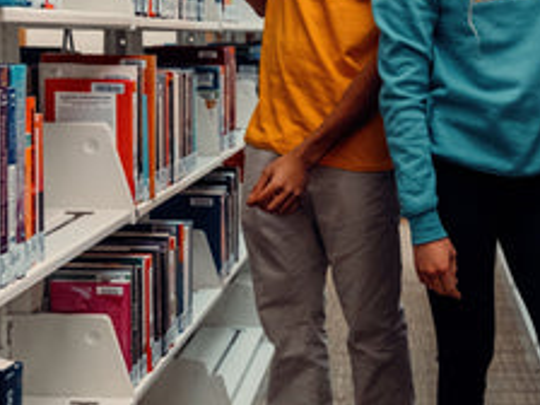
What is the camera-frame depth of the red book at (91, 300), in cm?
208.4
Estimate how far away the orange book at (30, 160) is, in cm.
155.4
